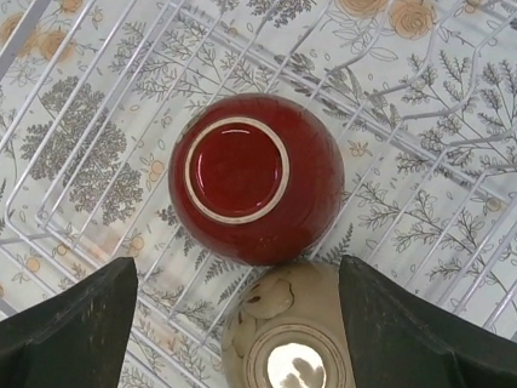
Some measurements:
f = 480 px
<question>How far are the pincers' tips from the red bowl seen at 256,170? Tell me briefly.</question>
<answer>Around 0.119m to the red bowl seen at 256,170.</answer>
